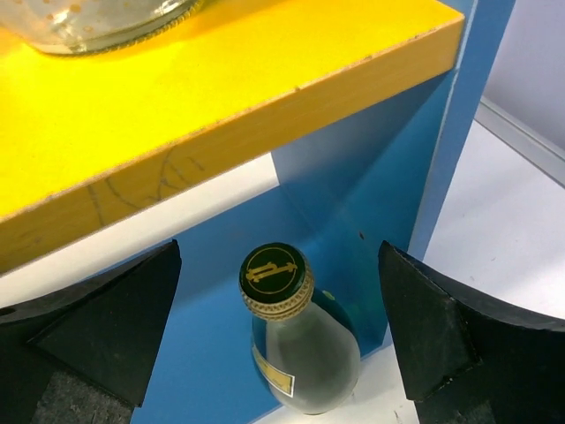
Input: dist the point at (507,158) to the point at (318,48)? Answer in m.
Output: 0.396
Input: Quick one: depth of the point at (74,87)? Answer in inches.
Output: 2.9
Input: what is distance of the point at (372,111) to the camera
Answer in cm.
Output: 12.4
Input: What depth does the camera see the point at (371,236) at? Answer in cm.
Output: 18.8
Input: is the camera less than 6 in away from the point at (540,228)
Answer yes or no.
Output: No.
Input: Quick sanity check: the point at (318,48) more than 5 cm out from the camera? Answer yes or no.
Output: Yes.
